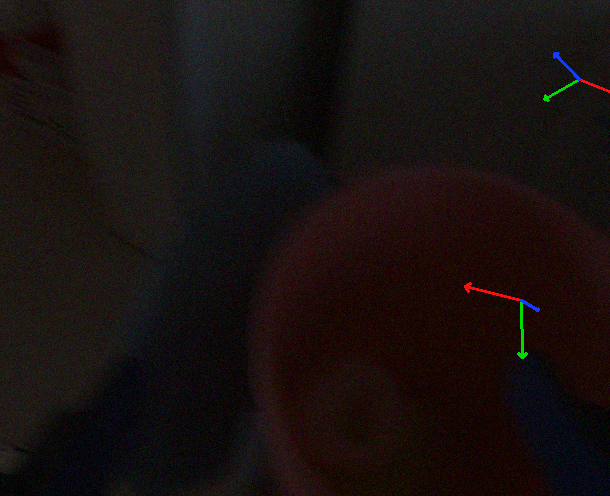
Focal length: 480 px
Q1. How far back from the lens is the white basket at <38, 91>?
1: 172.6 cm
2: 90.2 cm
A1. 2

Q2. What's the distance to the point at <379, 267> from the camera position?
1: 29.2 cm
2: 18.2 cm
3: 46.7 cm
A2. 1

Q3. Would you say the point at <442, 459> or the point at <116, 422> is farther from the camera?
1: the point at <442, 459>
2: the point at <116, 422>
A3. 1

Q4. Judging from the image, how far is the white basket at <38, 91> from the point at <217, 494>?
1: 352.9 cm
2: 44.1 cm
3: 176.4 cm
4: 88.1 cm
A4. 4

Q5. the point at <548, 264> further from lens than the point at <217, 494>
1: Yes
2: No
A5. 2

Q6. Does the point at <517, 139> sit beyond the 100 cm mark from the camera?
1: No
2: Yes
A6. 1

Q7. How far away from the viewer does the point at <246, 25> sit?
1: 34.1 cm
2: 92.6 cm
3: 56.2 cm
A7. 3

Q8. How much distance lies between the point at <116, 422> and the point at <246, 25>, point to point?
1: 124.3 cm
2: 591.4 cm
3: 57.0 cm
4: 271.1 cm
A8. 3

